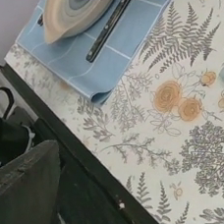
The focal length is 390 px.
<question>What's the range from the camera to point (46,69) (centimetres)?</question>
<answer>67.6 centimetres.</answer>
<question>Between point (190,84) and point (208,125), what's the distance (centimetres)?</question>
<answer>5.9 centimetres.</answer>
<question>Looking at this photo, what's the depth of point (27,134) (centimetres)?</question>
<answer>59.9 centimetres.</answer>
<question>Checking: how far is point (190,84) from my camera right now (centimetres)?</question>
<answer>42.9 centimetres.</answer>
<question>Determine the distance from point (0,35) to point (95,123). [centimetres]</question>
<answer>41.8 centimetres.</answer>
<question>How far does the camera sit from point (0,35) (centimetres)?</question>
<answer>84.0 centimetres.</answer>
<question>Straight-line distance, point (27,134) to point (46,69) (centimetres)?</question>
<answer>13.2 centimetres.</answer>
